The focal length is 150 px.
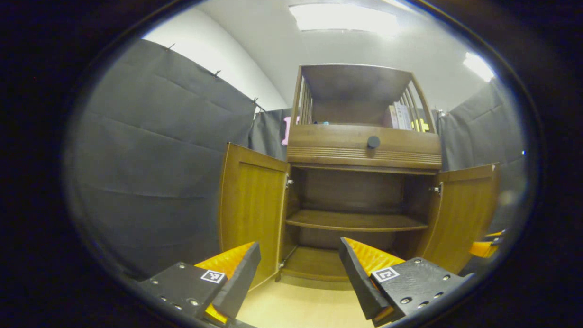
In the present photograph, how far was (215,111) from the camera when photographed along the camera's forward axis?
1.198 meters

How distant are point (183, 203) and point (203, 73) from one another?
128.4 cm

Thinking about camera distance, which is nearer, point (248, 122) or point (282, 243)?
point (282, 243)

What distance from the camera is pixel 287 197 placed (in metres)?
0.566

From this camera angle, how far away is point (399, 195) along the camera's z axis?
0.597 meters

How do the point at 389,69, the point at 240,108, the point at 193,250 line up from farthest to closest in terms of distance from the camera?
the point at 240,108 → the point at 193,250 → the point at 389,69

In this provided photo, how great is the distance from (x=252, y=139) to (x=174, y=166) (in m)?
0.887

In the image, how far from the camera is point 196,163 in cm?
101.9

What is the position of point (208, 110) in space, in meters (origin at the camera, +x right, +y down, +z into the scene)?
(-0.733, -0.539, 1.120)

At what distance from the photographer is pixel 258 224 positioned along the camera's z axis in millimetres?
401

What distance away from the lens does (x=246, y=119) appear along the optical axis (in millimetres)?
1612

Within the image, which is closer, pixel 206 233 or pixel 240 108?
pixel 206 233

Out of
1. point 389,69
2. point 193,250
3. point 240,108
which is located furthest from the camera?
point 240,108

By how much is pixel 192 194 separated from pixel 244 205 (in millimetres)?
879

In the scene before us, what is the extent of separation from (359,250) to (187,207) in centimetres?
117.7

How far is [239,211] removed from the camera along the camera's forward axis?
0.337 meters

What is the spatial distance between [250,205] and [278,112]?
1404 mm

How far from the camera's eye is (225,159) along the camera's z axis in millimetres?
300

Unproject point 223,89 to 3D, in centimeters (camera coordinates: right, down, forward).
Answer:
(-70.0, -86.0, 125.5)

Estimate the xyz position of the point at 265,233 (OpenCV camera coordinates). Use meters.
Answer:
(-0.083, 0.250, 0.431)

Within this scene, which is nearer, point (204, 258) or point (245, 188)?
point (245, 188)

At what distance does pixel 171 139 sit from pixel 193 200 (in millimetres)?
537

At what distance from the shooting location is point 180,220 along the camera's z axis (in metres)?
0.804
